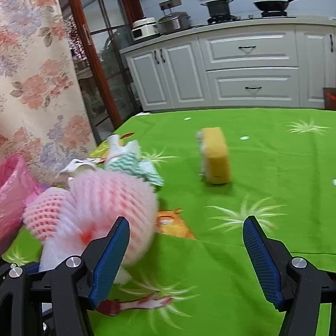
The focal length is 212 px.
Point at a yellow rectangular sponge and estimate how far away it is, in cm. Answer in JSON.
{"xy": [214, 156], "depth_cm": 22.4}
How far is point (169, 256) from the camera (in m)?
0.191
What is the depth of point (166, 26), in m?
1.620
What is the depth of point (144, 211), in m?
0.164
